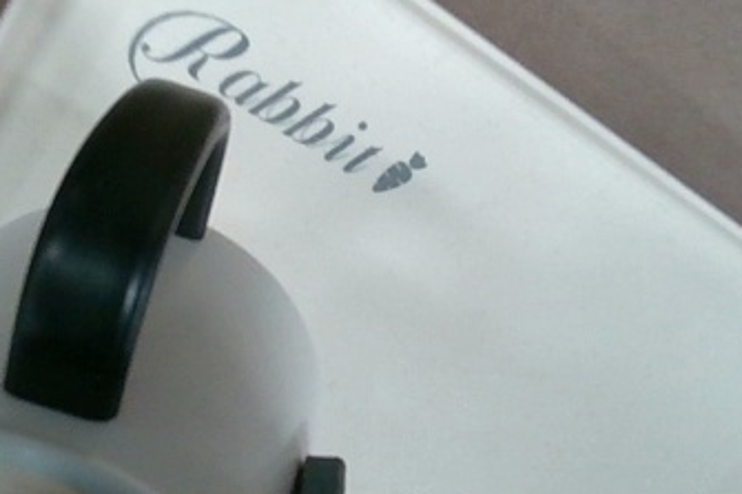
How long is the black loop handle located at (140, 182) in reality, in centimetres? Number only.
5.0

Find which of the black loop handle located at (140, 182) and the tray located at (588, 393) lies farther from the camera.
tray

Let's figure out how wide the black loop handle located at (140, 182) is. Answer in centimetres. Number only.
1.6

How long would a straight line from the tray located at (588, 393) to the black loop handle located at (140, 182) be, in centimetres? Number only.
20.9

